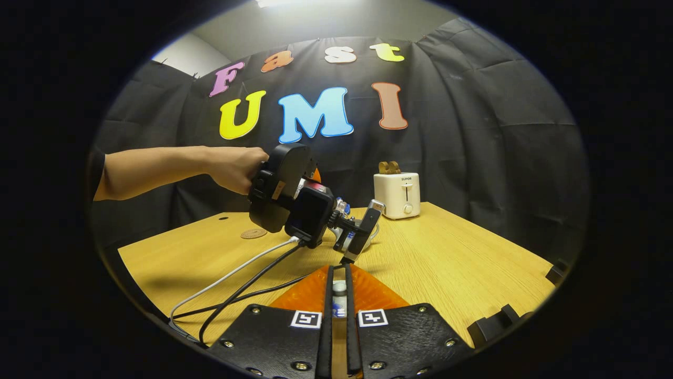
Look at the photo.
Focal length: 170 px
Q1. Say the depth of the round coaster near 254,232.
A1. 49.4 centimetres

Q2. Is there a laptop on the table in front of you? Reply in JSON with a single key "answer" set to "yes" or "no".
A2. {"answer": "no"}

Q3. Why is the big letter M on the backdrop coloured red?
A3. The letter M is actually blue, not red.

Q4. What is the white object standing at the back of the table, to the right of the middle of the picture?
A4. A toaster

